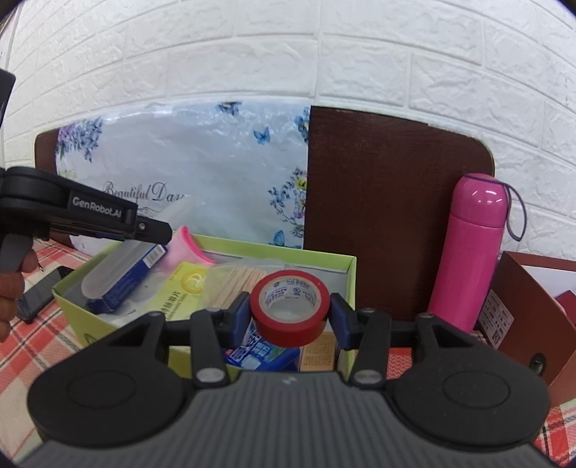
distance camera to the spot at (469, 269): 21.3 cm
the spot at (257, 67) / the spot at (175, 301) distance: 26.5 cm
distance from camera to the spot at (100, 216): 10.6 cm
the spot at (338, 71)/the spot at (78, 214) closer to camera: the spot at (78, 214)
the spot at (198, 100) distance from lens: 28.6 cm
depth to the spot at (175, 301): 22.3 cm
measured depth of the spot at (257, 67): 26.4 cm
